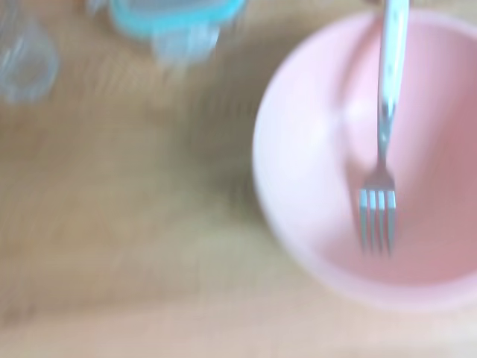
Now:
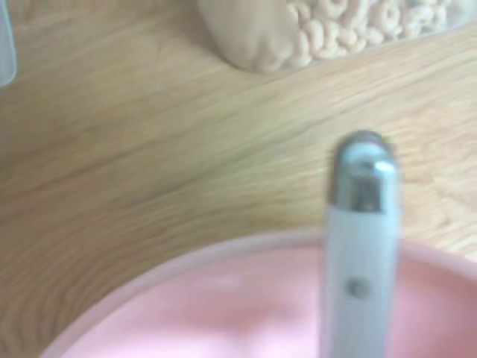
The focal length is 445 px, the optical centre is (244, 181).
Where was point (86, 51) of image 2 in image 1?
out of view
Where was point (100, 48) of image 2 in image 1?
out of view
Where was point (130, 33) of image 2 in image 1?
out of view
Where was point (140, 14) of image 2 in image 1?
out of view
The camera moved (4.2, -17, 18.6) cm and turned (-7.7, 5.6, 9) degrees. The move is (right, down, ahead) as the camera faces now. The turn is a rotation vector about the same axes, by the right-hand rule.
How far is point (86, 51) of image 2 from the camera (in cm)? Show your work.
Same point in image 1: out of view, so can't triangulate
Depth by eye ≈ 20.6 cm
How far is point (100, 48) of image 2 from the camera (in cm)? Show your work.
Same point in image 1: out of view, so can't triangulate
Depth by eye ≈ 20.5 cm
